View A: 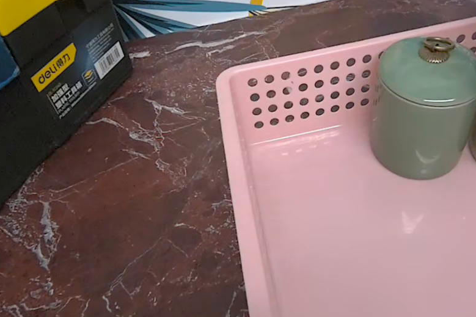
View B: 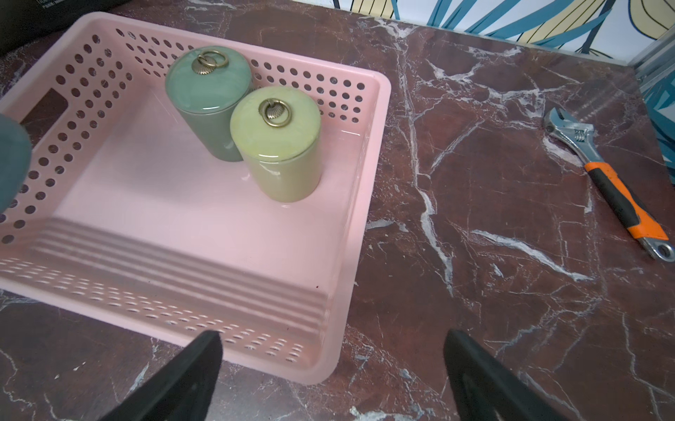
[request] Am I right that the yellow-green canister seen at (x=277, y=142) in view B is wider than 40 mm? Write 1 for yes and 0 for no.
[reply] 1
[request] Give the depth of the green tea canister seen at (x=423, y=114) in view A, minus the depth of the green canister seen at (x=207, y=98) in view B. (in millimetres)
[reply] 86
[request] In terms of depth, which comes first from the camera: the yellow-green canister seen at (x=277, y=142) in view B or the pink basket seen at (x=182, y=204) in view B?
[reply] yellow-green canister
